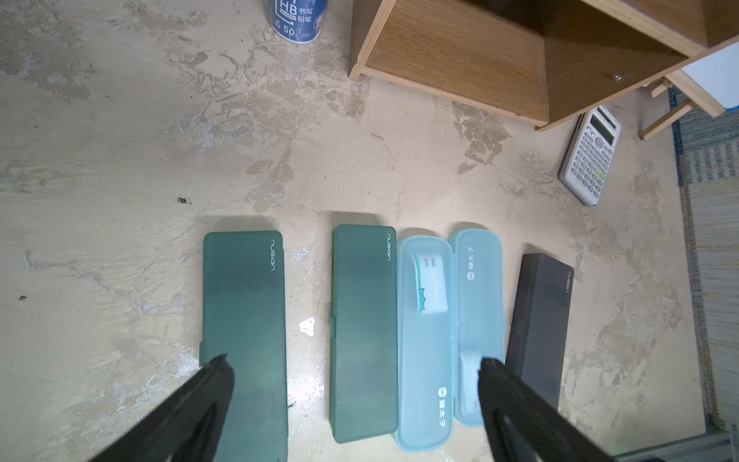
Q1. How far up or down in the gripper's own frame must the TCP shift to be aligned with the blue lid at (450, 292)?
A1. 11.9 centimetres down

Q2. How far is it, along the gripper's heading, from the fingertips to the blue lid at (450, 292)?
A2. approx. 17.8 centimetres

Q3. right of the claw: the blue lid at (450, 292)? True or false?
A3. true

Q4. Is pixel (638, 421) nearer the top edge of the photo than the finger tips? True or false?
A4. false

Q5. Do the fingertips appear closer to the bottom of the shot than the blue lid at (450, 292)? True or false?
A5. true

